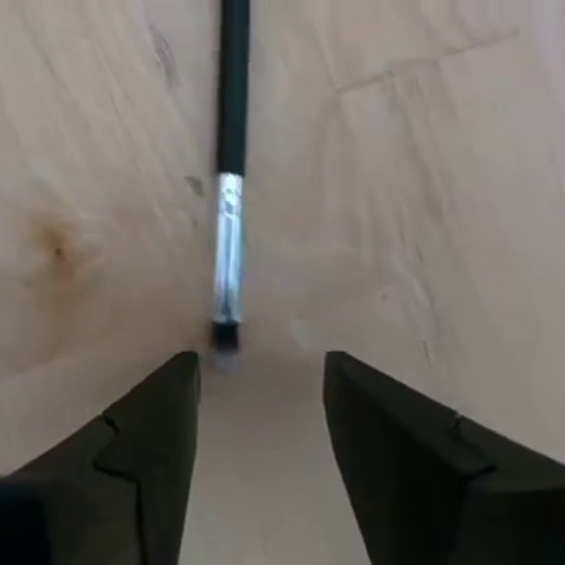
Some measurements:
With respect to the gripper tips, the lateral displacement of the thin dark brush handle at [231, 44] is six millimetres to the left.
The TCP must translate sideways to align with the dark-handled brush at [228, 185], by seven millimetres to the left.
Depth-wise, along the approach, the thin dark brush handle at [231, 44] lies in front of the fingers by twelve millimetres.
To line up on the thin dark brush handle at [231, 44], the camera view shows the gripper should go up.
